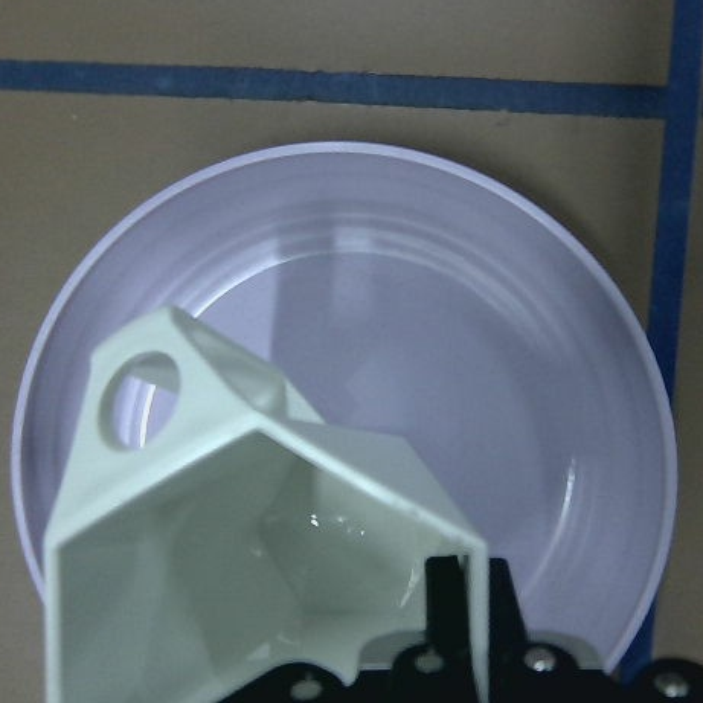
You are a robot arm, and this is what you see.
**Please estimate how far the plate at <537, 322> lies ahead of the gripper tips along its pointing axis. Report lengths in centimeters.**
Around 6.3 cm.

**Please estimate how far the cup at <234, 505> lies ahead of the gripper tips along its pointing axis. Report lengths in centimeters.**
Around 3.9 cm.

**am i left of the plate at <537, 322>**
Yes.

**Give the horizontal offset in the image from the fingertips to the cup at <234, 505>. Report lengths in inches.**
2.5 in left.

